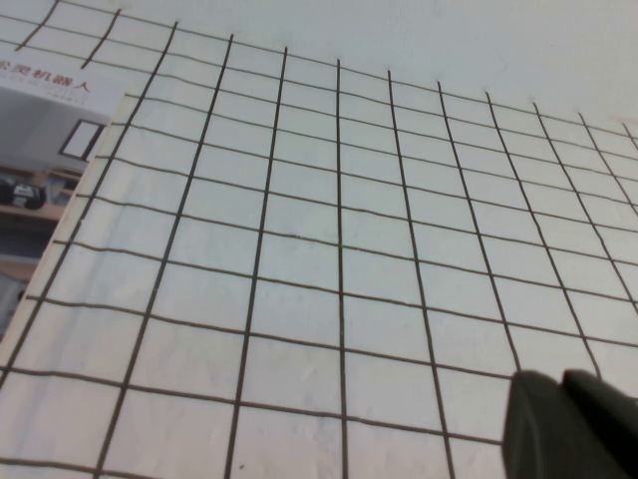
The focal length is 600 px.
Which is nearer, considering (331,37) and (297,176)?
(297,176)

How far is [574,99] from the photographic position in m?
0.59

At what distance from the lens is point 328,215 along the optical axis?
39.0cm

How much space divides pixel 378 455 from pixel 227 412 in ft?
0.23

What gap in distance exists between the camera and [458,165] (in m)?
0.47

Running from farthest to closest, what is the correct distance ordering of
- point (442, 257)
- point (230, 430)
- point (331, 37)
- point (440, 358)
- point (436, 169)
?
point (331, 37)
point (436, 169)
point (442, 257)
point (440, 358)
point (230, 430)

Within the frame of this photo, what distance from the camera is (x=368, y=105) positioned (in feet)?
1.67

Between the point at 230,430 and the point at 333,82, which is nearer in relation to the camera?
the point at 230,430

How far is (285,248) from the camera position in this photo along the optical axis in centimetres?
35.6

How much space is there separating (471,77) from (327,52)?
138 mm

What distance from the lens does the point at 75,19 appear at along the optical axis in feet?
1.61

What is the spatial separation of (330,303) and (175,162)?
0.471 feet

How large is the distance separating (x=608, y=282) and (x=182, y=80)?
340 millimetres

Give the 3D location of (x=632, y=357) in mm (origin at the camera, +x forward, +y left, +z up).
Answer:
(359, -185, -62)

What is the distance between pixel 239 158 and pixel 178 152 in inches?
1.59

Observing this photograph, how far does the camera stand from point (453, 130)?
513 millimetres

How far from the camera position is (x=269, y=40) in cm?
54.6

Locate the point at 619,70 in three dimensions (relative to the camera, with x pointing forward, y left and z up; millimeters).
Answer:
(573, -284, 171)

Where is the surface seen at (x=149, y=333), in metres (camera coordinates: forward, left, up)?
(0.290, 0.080, -0.039)

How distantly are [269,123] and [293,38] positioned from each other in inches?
5.35

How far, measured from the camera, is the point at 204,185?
38.2 cm

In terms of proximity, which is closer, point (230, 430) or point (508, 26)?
point (230, 430)

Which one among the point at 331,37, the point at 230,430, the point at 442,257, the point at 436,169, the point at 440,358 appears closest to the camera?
the point at 230,430
